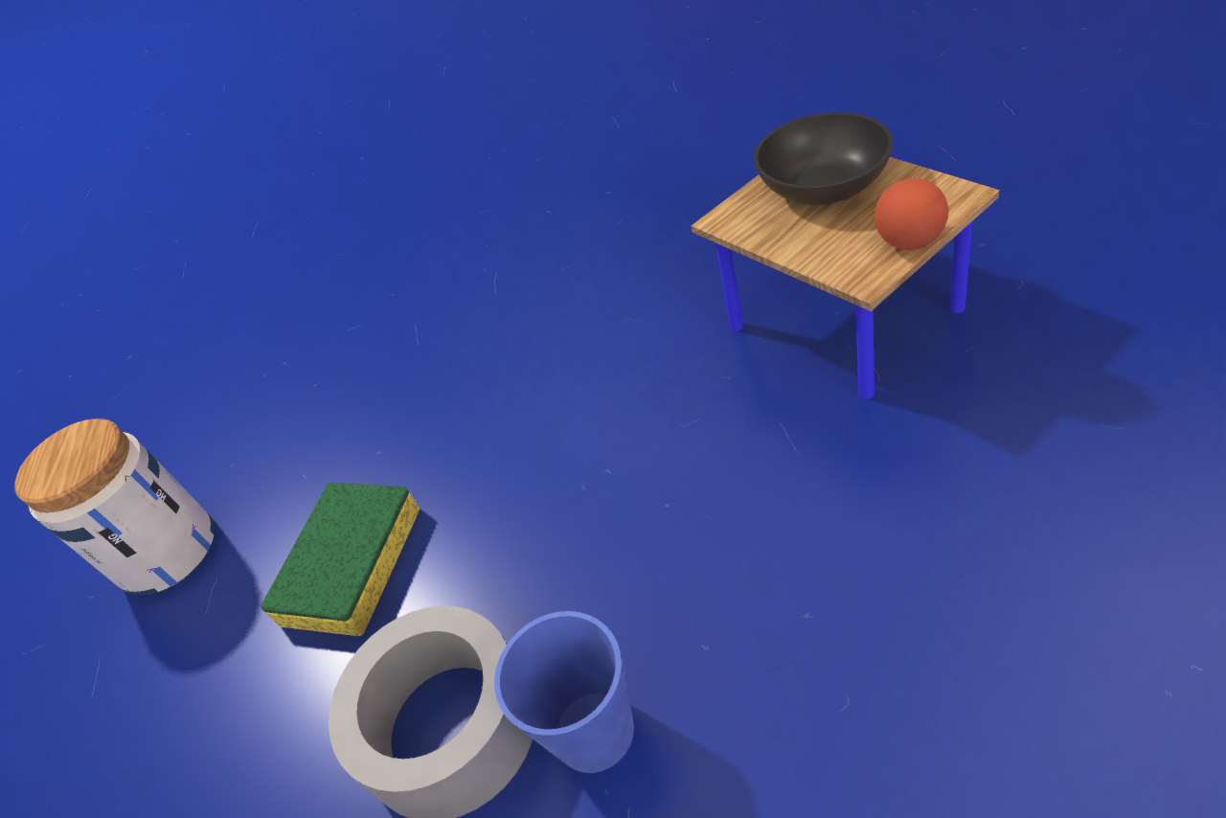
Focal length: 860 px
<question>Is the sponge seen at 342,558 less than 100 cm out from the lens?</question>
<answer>Yes.</answer>
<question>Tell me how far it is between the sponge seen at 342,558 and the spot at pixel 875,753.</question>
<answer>36.6 cm.</answer>
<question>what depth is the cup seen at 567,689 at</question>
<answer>50.3 cm.</answer>
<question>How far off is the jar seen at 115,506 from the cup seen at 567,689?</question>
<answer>34.1 cm.</answer>
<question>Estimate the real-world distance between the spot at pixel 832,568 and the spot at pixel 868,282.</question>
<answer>18.4 cm.</answer>
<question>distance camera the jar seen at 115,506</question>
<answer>58.9 cm.</answer>
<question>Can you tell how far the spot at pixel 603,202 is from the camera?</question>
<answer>87.8 cm.</answer>
